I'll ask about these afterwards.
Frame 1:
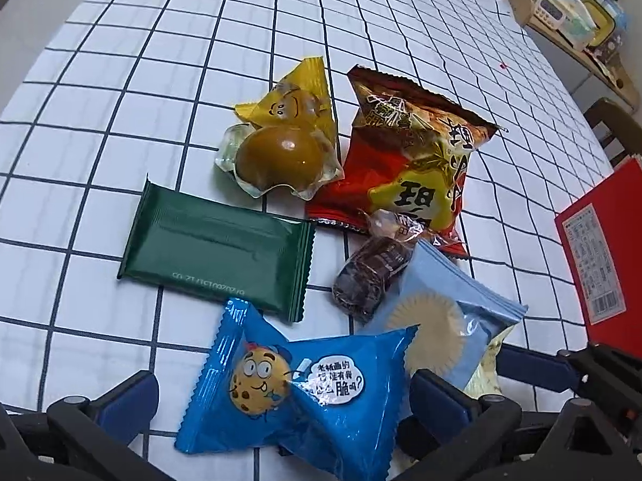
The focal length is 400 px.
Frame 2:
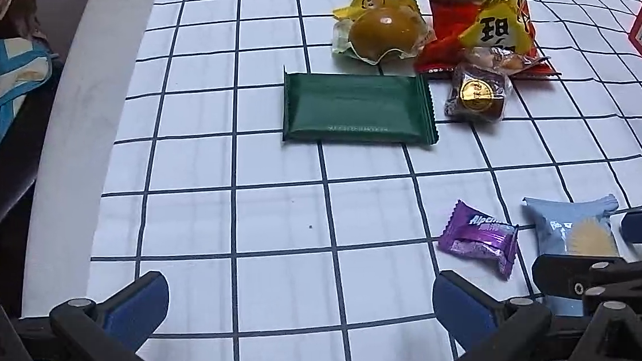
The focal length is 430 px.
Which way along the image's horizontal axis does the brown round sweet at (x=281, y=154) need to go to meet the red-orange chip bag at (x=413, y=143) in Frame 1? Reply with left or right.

right

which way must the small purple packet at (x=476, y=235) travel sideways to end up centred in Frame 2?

left

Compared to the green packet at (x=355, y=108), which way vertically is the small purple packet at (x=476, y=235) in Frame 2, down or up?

down

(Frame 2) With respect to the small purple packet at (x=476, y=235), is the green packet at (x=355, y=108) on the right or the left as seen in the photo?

left

